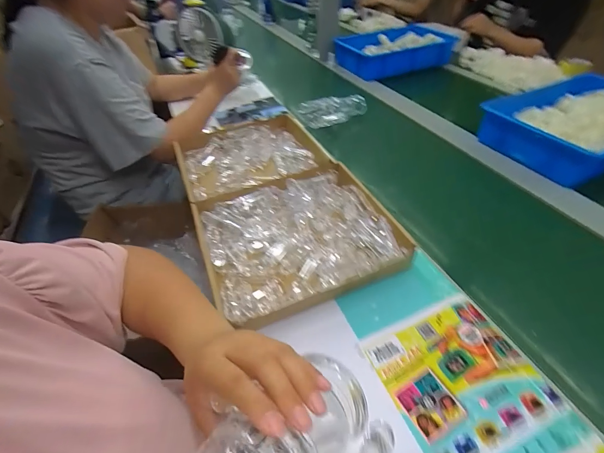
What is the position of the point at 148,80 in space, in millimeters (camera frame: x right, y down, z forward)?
(-493, -469, 982)

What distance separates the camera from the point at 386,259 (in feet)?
1.61

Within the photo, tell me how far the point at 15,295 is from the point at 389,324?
412mm

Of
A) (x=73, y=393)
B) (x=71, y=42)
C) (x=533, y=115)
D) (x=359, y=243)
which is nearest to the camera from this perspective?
(x=73, y=393)

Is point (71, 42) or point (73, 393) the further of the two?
point (71, 42)

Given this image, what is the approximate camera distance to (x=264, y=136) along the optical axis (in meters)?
0.79

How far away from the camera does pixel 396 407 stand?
373 mm

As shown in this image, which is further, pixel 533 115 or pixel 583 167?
pixel 533 115

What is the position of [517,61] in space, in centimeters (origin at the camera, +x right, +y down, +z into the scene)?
(80.3, -61.7, 114.4)

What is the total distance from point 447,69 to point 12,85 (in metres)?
1.32

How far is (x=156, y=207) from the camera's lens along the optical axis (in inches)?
33.11

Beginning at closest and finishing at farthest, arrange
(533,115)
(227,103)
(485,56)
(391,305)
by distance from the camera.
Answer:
1. (391,305)
2. (533,115)
3. (227,103)
4. (485,56)

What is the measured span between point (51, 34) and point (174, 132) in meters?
0.28

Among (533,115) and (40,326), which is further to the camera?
(533,115)

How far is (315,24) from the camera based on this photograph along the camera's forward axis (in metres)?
1.32

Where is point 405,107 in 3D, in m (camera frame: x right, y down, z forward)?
(0.334, -0.385, 0.990)

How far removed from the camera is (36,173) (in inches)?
31.23

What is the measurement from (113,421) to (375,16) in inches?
81.89

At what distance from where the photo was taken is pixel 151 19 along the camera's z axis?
134.9 cm

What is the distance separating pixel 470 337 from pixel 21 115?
99.9 centimetres

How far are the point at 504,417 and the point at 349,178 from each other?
43.7 centimetres

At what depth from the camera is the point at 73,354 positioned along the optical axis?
252mm

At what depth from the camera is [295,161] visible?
2.376ft
